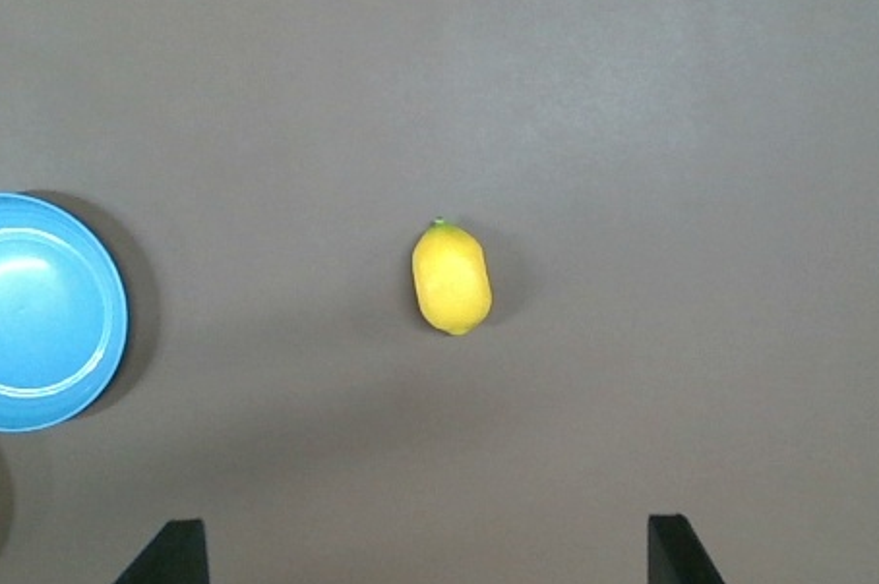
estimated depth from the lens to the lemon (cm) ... 56.9
